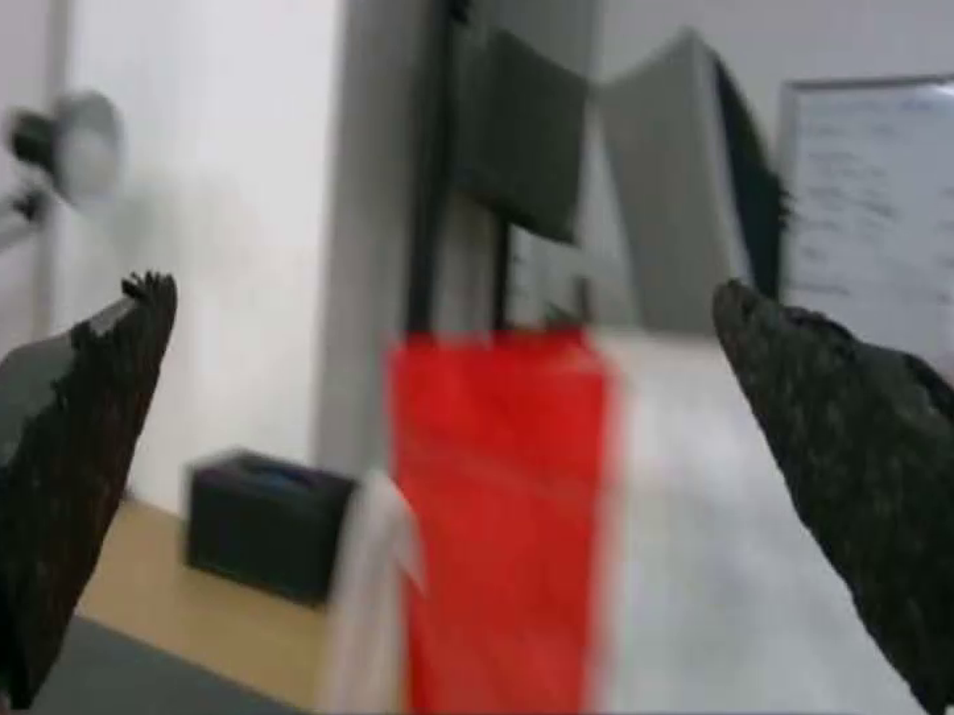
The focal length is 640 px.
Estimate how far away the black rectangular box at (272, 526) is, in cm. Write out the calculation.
Actual size ≈ 19.3 cm
Edges: (190, 504), (336, 543)
Apparent size = √((336 - 190)² + (543 - 504)²) = 151 px
Depth = focal length · actual size / apparent size = 640 · 19.3 / 151 = 81.8 cm
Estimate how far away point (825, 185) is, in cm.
237.5
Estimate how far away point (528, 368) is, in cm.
17.2
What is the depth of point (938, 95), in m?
2.264
